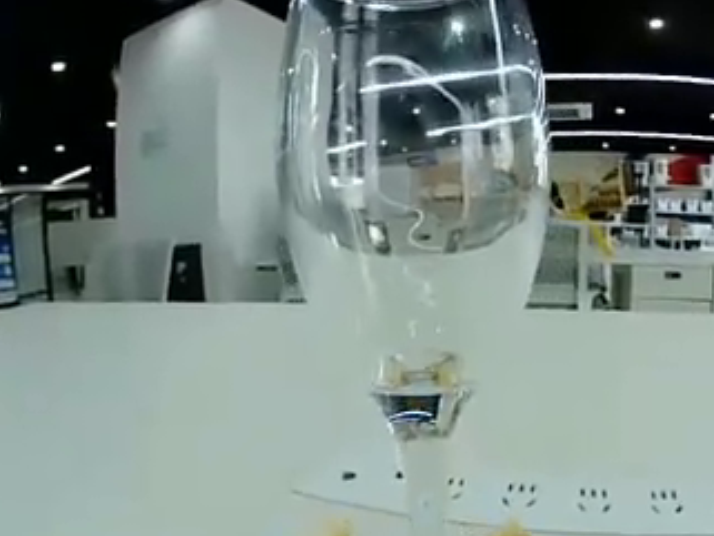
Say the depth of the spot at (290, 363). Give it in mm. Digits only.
587

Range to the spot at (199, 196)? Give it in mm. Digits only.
2580

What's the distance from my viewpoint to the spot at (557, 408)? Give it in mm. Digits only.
368

